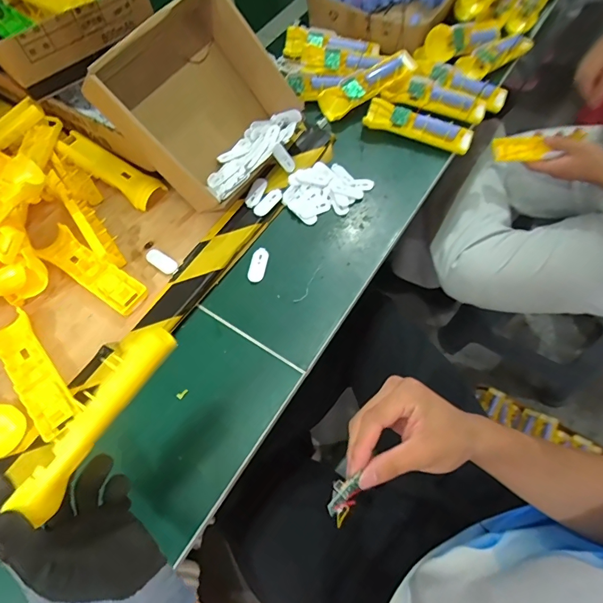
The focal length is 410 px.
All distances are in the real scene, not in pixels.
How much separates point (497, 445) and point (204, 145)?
1.638 feet

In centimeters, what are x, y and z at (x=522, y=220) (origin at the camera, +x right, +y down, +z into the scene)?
(50.7, -18.5, 94.5)

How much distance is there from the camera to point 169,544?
0.405 meters

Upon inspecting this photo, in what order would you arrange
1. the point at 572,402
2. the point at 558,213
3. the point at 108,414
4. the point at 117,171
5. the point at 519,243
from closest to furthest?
the point at 108,414, the point at 117,171, the point at 519,243, the point at 558,213, the point at 572,402

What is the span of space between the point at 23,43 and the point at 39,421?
44.9 centimetres

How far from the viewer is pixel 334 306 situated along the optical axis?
512 millimetres

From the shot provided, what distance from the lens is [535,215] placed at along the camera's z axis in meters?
0.912

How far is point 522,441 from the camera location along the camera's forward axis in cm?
37.4

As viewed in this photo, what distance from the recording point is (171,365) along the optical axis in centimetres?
48.0

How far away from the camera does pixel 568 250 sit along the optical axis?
72.1 centimetres

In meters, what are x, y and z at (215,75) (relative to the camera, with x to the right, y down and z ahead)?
(-0.119, -0.311, 0.567)

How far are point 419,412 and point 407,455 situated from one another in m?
0.036

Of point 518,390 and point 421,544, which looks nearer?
point 421,544

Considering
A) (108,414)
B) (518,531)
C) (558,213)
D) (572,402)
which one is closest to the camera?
(108,414)

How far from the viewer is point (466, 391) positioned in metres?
0.621

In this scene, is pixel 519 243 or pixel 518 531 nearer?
pixel 518 531

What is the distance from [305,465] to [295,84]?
0.594 meters

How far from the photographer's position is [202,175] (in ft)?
1.840

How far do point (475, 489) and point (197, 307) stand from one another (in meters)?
0.395

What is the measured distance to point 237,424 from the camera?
46.2 centimetres

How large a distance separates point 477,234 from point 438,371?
0.260 meters

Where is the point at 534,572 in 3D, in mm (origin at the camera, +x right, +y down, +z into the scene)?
(206, 240, 365)

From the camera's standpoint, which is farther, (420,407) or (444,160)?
(444,160)
